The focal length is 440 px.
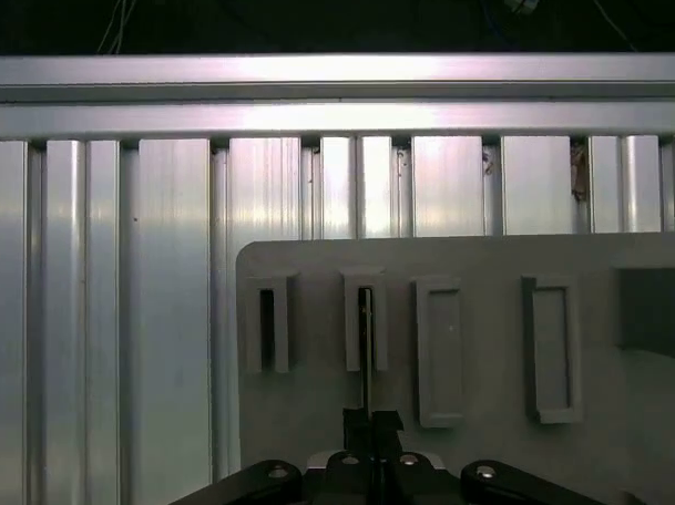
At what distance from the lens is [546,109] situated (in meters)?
0.194

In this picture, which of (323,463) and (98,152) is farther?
(98,152)

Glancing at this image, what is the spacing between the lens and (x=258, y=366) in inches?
6.23

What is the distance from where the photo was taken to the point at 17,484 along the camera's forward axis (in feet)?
0.607

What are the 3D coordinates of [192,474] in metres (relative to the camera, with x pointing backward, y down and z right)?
(-0.186, 0.095, -0.062)

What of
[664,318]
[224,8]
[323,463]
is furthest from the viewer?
[224,8]

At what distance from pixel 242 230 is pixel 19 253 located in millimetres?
97

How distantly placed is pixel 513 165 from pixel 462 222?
3.4 centimetres

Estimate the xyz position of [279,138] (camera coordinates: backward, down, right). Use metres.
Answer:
(-0.193, -0.050, -0.025)

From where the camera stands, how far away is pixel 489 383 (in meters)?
0.180

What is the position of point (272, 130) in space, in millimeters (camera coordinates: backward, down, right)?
(-193, -53, -29)

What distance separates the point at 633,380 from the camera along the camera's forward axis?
0.596ft

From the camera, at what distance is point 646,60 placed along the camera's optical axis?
0.638 ft

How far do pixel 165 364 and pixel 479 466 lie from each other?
137mm

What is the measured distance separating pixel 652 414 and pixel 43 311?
10.39 inches

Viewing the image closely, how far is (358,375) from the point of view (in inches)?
7.07

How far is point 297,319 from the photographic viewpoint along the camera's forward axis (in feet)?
0.595

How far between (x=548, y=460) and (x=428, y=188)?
0.125 metres

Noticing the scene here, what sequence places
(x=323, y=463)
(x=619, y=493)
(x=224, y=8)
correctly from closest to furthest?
(x=323, y=463)
(x=619, y=493)
(x=224, y=8)

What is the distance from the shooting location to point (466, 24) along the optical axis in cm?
104.4

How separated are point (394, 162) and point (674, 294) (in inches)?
4.59

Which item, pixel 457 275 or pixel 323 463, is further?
pixel 457 275

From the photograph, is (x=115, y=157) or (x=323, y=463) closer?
(x=323, y=463)
